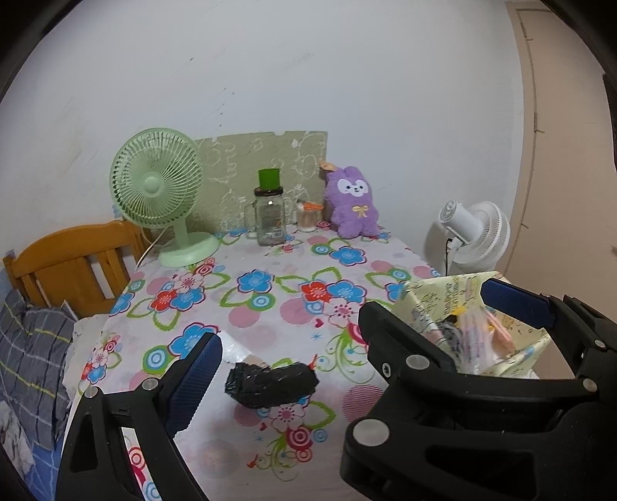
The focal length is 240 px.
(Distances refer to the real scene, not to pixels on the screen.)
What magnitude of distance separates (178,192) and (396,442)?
19.25 inches

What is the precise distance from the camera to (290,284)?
17.51 inches

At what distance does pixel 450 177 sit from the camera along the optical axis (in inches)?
30.21

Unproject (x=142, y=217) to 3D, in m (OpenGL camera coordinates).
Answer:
(-0.350, 0.107, -0.394)

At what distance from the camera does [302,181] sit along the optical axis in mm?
664

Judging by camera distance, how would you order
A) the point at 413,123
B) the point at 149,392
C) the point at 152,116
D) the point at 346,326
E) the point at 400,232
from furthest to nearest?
the point at 400,232, the point at 413,123, the point at 152,116, the point at 346,326, the point at 149,392

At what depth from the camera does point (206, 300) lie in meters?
0.40

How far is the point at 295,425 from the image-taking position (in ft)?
0.71

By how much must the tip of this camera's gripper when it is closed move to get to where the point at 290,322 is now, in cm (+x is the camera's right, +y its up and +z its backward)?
(-3.2, -4.6, -22.7)

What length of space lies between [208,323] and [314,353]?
0.18 metres

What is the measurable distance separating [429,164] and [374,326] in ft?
2.79

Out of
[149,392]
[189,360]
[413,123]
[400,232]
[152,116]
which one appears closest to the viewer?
[149,392]

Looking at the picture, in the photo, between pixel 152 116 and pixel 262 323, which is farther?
pixel 152 116

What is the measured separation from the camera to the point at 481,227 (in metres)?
0.67

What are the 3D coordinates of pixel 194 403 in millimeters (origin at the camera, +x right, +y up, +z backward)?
(-47, -54, -76)

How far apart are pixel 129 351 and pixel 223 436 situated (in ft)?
0.71

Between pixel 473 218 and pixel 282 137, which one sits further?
pixel 473 218

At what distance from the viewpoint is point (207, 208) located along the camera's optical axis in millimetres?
629

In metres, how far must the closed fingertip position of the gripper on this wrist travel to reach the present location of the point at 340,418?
0.16

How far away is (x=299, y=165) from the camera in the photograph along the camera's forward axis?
2.089 feet

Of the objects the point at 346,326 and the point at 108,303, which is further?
the point at 108,303

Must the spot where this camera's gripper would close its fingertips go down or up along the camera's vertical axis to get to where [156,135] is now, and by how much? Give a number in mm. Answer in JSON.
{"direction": "up", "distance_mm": 287}

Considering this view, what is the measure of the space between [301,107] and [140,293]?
2.033ft

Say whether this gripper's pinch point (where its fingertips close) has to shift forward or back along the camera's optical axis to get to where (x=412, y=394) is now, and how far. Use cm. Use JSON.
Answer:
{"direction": "back", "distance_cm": 7.7}

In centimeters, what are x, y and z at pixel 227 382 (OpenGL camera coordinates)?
(-9.4, -12.7, -23.3)

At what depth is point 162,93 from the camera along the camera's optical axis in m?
0.41

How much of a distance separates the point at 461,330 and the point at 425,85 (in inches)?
31.49
